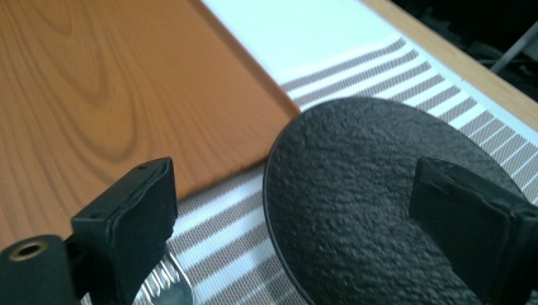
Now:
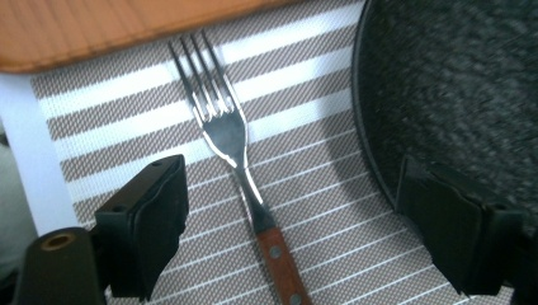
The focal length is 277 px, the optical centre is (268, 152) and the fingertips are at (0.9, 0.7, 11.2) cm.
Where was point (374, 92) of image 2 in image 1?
[289, 233]
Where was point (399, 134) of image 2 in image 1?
[319, 260]
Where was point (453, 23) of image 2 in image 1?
[329, 173]
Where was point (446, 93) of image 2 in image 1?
[344, 219]
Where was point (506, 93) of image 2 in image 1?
[386, 209]
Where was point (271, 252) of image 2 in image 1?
out of view
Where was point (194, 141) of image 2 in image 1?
out of view
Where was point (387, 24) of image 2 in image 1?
[283, 184]
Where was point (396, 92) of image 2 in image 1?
[306, 228]
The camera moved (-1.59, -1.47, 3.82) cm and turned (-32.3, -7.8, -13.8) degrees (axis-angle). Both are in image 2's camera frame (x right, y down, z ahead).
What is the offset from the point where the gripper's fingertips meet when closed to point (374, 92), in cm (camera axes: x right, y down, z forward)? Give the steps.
In image 1: (289, 233)
Lens distortion: small
With the camera's turn undone = (289, 233) rotated by (32.3, 7.8, 13.8) degrees = (327, 81)
Shift in x = 327 − 374 = -47 px
Pixels from centre = 327 − 268 = 59 px
Depth = (focal length × move right − pixels from centre × move ahead) / shift = (277 × (-1.59) − 59 × 3.82) / (-47) = (-440.43 − 225.38) / (-47) = -665.81 / (-47) = 14.2 cm
Right of the camera = (x − centre x) × depth / focal length = (374 − 268) × 14.2 / 277 = 5.4 cm
Down from the camera = (y − centre y) × depth / focal length = (92 − 152) × 14.2 / 277 = -3.1 cm
Offset = (right, down, depth) − fingertips = (5.4, -3.1, 14.2) − (0.9, 0.7, 11.2) = (4.5, -3.8, 3.0) cm
Between the fingers? no
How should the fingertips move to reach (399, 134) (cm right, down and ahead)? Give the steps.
In image 1: (319, 260)
Lens distortion: small
With the camera's turn undone = (319, 260) rotated by (32.3, 7.8, 13.8) degrees = (347, 114)
Shift in x = 347 − 399 = -52 px
Pixels from centre = 347 − 268 = 79 px
Depth = (focal length × move right − pixels from centre × move ahead) / shift = (277 × (-1.59) − 79 × 3.82) / (-52) = (-440.43 − 301.78) / (-52) = -742.21 / (-52) = 14.3 cm
Right of the camera = (x − centre x) × depth / focal length = (399 − 268) × 14.3 / 277 = 6.8 cm
Down from the camera = (y − centre y) × depth / focal length = (134 − 152) × 14.3 / 277 = -0.9 cm
Offset = (right, down, depth) − fingertips = (6.8, -0.9, 14.3) − (0.9, 0.7, 11.2) = (5.9, -1.6, 3.1) cm
Between the fingers? no
